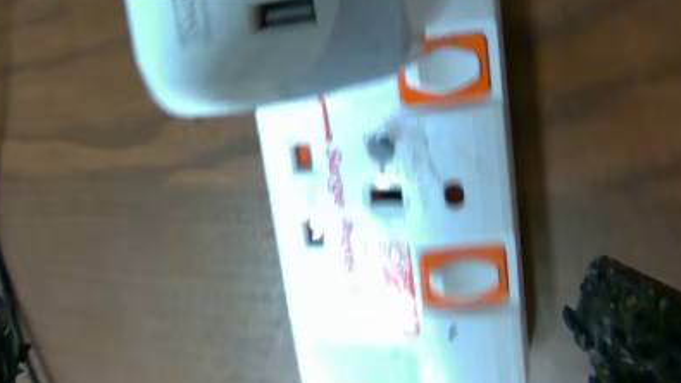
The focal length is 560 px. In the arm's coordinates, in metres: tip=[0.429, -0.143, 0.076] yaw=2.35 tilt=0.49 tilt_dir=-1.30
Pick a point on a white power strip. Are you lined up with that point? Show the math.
White power strip: at (388, 166)
Going straight down, the gripper lands at: (371, 213)
Offset right in the image ≈ 0.005 m
Offset up in the image ≈ 0.013 m
Image right, in the arm's axes = (cos(yaw), sin(yaw)) = (cos(2.35), sin(2.35)) = (-0.703, 0.711)
Image up, in the arm's axes = (-sin(yaw), cos(yaw)) = (-0.711, -0.703)
Move = offset right × image right + offset up × image up = 0.005 × (-0.703, 0.711) + 0.013 × (-0.711, -0.703) = (-0.013, -0.006) m
Target = tip + move = (0.429, -0.143) + (-0.013, -0.006) = (0.416, -0.149) m
Length of the move = √((-0.013)² + (-0.006)²) = 0.014 m
Lined up (within 0.02 m)? 0.014 < 0.02, so yes
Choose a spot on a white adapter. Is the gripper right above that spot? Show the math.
White adapter: at (247, 47)
Going straight down, the gripper lands at: (371, 213)
Offset right in the image ≈ -0.018 m
Offset up in the image ≈ 0.044 m
Image right, in the arm's axes = (cos(yaw), sin(yaw)) = (cos(2.35), sin(2.35)) = (-0.703, 0.711)
Image up, in the arm's axes = (-sin(yaw), cos(yaw)) = (-0.711, -0.703)
Move = offset right × image right + offset up × image up = -0.018 × (-0.703, 0.711) + 0.044 × (-0.711, -0.703) = (-0.019, -0.044) m
Target = tip + move = (0.429, -0.143) + (-0.019, -0.044) = (0.410, -0.187) m
Length of the move = √((-0.019)² + (-0.044)²) = 0.048 m
Lined up (within 0.02 m)? 0.048 ≥ 0.02, so no
